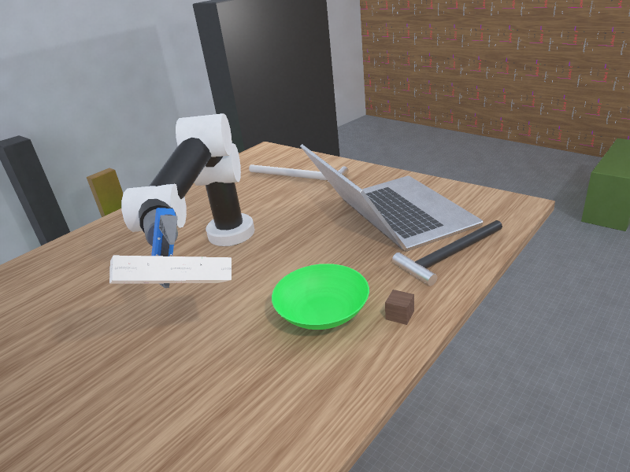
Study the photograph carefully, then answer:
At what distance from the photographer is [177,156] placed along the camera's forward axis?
1017 mm

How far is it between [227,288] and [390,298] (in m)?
0.372

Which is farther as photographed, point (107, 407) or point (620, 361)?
point (620, 361)

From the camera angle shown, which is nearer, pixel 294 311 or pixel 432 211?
pixel 294 311

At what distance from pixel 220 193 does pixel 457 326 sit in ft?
2.047

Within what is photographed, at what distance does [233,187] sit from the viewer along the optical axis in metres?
1.175

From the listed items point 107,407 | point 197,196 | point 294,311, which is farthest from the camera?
point 197,196

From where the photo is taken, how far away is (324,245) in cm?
116.2

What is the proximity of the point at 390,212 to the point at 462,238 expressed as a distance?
8.77 inches

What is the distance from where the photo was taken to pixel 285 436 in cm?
71.6

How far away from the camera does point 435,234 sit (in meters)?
1.128

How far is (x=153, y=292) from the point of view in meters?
1.072

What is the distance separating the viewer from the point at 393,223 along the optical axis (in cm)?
119.6

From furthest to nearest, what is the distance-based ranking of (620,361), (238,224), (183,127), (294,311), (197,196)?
(620,361), (197,196), (238,224), (183,127), (294,311)

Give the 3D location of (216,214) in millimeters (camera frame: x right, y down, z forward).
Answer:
(-247, -54, 1193)

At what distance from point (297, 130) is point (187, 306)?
151.3 centimetres

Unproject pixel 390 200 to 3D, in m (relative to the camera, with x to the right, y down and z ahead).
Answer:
(0.204, -0.095, 1.297)

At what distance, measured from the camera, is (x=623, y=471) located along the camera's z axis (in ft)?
4.825

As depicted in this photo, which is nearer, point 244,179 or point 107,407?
point 107,407

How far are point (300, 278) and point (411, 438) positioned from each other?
961mm

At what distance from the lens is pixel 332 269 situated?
100.2 cm

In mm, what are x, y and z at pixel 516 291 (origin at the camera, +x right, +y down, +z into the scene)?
(947, 261, 2246)

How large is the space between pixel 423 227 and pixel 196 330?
0.582 meters
